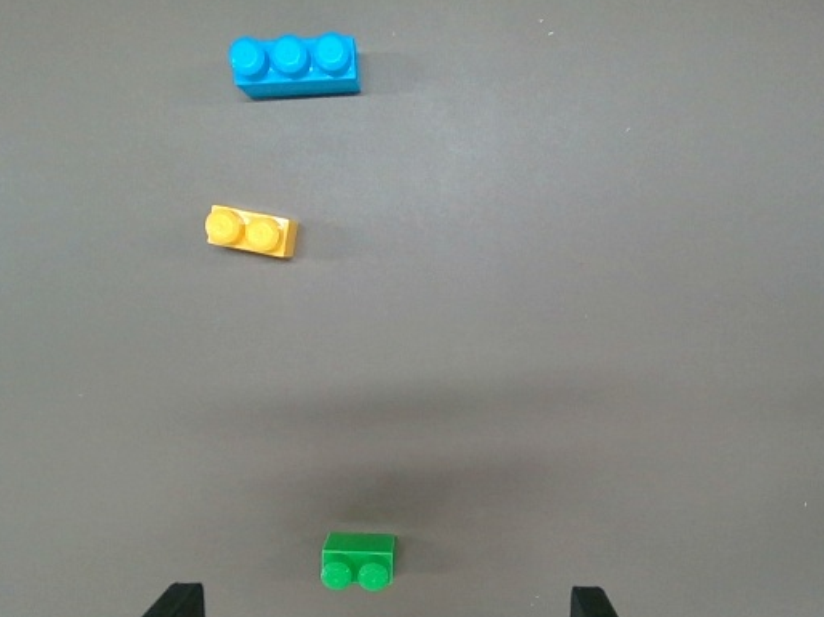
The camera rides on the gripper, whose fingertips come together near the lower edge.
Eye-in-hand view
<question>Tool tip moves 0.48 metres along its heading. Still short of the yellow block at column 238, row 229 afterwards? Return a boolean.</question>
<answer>false</answer>
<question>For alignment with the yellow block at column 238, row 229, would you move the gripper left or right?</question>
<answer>left</answer>
